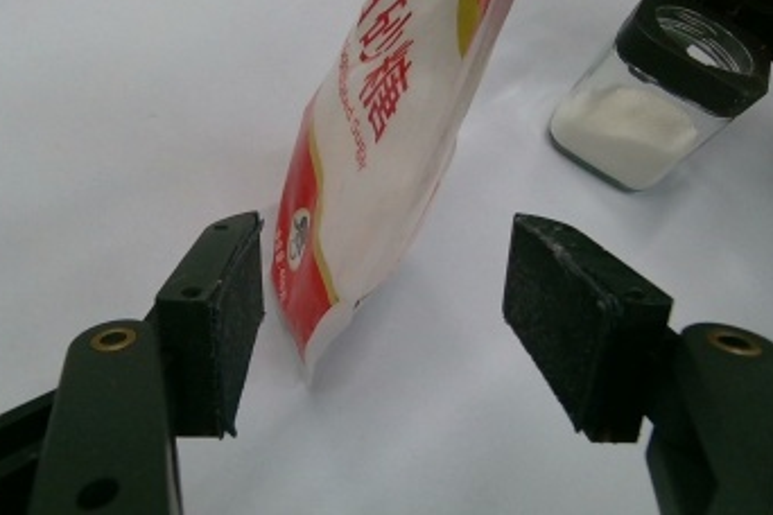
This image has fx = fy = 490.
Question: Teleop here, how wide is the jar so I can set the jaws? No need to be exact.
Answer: The real-world width of the jar is close to 69 millimetres.

